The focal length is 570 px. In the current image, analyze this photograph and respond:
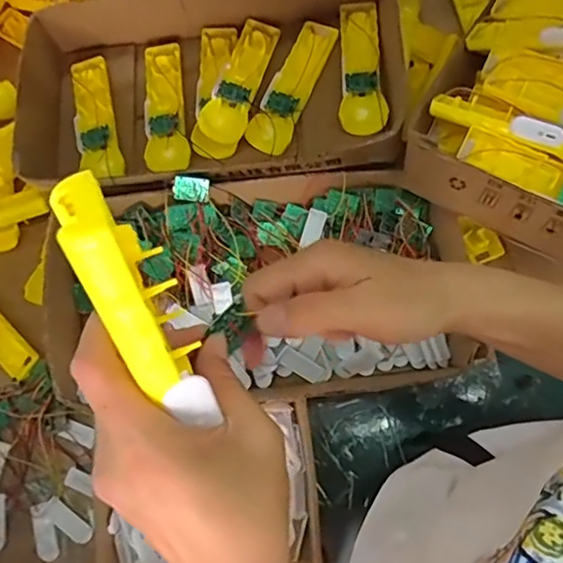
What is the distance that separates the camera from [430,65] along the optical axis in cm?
70.8

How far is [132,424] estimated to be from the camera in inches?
8.62

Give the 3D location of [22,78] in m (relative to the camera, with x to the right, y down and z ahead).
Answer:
(-0.289, -0.227, 0.646)

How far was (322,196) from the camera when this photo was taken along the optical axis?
640mm

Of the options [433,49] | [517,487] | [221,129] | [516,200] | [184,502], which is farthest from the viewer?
[433,49]

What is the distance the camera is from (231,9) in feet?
2.175

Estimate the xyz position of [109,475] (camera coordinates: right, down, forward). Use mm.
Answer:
(-68, 77, 225)

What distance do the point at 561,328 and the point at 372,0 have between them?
465 millimetres

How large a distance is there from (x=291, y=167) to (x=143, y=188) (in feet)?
0.521

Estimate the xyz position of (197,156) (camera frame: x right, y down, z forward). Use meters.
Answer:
(-0.094, -0.140, 0.646)

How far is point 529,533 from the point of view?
24.5cm

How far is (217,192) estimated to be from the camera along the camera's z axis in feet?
2.026

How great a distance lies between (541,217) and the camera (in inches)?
20.98

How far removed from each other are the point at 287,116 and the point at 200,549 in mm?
483

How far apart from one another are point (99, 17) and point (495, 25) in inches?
17.25

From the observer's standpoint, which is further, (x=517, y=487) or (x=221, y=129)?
(x=221, y=129)

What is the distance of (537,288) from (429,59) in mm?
476

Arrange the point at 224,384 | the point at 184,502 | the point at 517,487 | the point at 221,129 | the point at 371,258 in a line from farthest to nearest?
the point at 221,129, the point at 517,487, the point at 371,258, the point at 224,384, the point at 184,502

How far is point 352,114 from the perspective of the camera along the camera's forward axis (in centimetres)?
62.6

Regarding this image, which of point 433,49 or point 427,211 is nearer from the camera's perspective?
point 427,211

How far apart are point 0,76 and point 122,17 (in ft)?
0.690

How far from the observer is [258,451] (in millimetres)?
251

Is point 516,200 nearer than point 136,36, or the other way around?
point 516,200
